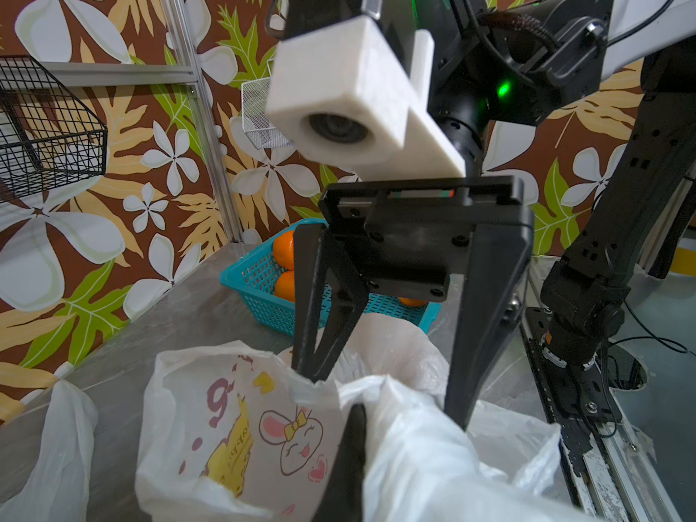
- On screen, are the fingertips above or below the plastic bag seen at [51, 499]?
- Above.
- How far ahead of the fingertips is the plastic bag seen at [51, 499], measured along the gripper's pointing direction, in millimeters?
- Approx. 103 millimeters.
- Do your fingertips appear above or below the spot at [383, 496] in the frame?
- Above.
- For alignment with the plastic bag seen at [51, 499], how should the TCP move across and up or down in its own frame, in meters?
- Left 0.33 meters and down 0.26 meters.
